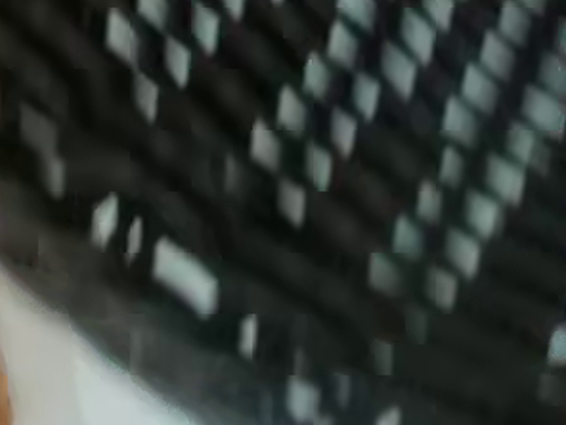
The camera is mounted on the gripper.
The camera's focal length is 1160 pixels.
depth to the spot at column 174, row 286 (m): 0.125
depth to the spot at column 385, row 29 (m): 0.144
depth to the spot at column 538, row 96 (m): 0.147
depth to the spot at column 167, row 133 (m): 0.130
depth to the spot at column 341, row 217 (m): 0.134
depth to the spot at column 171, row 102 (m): 0.131
